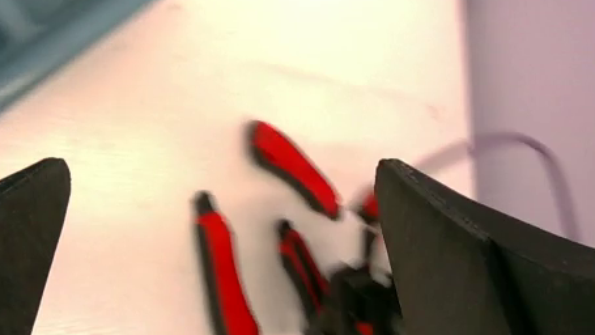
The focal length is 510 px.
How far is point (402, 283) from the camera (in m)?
0.126
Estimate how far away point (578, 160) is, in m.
0.705
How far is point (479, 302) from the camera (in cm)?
8.5
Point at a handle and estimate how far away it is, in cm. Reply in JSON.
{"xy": [272, 151], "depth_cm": 49.7}
